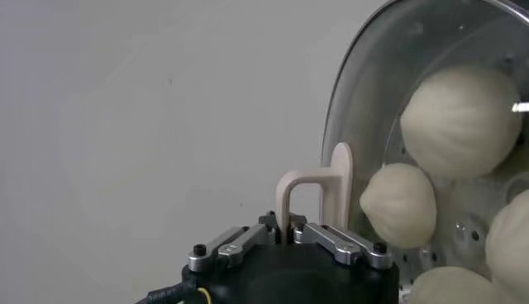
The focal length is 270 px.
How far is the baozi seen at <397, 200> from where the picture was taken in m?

Approximately 0.229 m.

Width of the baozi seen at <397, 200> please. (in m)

Somewhere near 0.059 m.

